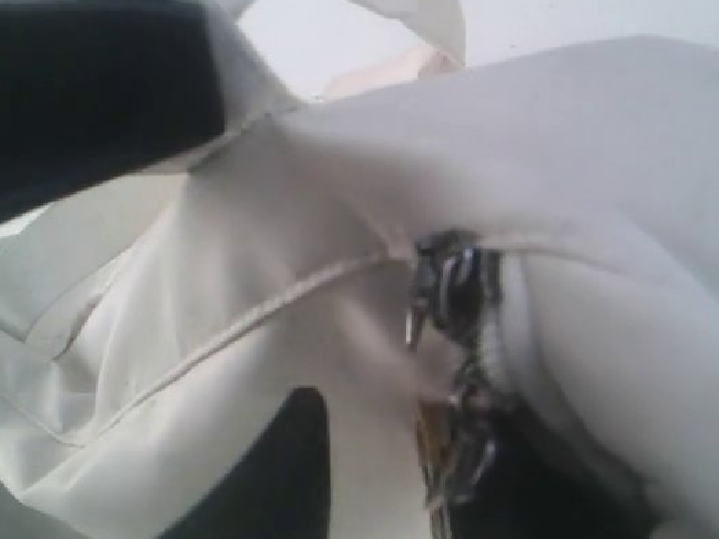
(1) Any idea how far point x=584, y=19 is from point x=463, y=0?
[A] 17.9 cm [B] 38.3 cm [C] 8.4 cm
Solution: [C]
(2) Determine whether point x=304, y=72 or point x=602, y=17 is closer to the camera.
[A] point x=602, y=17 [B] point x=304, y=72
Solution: [A]
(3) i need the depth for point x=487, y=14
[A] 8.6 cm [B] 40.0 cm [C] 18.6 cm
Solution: [B]
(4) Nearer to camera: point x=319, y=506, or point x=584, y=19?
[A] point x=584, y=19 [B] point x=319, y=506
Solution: [B]
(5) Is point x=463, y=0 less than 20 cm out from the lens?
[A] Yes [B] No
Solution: [B]
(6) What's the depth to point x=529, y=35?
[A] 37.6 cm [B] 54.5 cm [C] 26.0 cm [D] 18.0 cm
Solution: [A]
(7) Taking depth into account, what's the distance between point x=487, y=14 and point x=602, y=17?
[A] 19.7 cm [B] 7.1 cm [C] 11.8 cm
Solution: [B]
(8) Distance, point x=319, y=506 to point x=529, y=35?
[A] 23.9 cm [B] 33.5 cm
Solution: [B]
